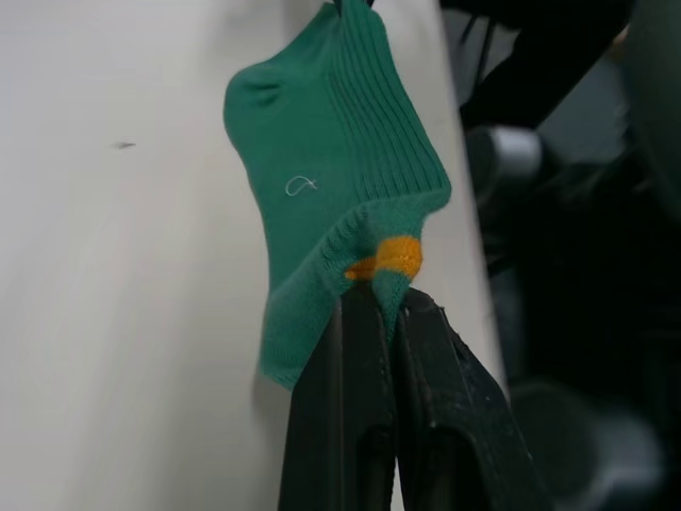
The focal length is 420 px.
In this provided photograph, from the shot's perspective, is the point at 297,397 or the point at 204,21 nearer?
the point at 297,397

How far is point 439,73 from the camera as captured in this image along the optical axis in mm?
260

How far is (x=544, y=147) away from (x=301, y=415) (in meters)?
0.39

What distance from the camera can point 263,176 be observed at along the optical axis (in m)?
0.18

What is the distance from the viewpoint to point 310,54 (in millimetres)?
200

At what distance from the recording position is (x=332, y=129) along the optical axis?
16.7cm

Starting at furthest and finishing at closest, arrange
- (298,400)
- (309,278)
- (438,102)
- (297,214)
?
(438,102)
(297,214)
(309,278)
(298,400)

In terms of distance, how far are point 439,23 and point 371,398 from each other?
0.981 feet

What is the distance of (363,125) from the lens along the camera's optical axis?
0.16 m

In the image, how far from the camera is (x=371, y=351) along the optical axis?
2.64 inches

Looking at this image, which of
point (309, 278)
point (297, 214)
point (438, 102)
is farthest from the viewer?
point (438, 102)

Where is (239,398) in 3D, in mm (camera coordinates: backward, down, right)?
(-149, 51, -36)

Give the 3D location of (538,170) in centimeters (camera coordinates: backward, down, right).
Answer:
(-36.9, -7.4, 17.5)

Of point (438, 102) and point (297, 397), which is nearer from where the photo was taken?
point (297, 397)

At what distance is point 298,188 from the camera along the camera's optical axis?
6.46 inches

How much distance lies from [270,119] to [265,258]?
0.06 metres

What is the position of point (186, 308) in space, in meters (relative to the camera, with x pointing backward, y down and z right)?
(-0.166, 0.021, -0.061)

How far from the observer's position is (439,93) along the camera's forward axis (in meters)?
0.25

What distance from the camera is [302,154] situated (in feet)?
0.56

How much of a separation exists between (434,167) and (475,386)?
85 mm

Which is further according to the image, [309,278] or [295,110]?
[295,110]

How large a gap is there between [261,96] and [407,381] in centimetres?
16.7
